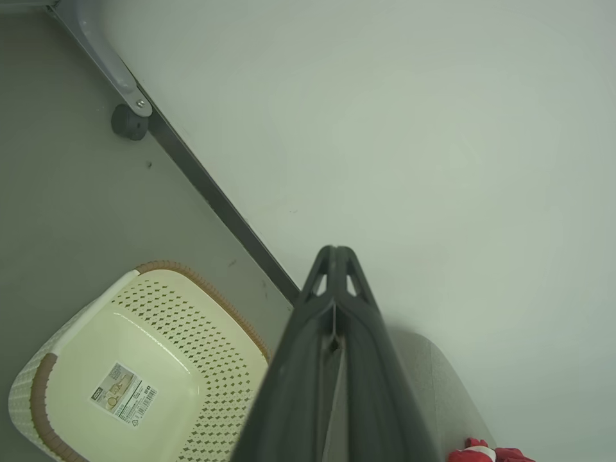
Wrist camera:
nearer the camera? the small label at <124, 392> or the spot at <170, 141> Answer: The small label at <124, 392> is nearer the lens.
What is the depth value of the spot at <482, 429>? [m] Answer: It's 0.753 metres away.
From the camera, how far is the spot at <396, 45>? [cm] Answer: It's about 47.6 centimetres away.
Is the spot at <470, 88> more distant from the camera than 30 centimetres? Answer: Yes
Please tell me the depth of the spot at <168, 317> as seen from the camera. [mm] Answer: Maybe 512 millimetres.
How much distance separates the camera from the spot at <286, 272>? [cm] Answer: 78.7 centimetres from the camera.
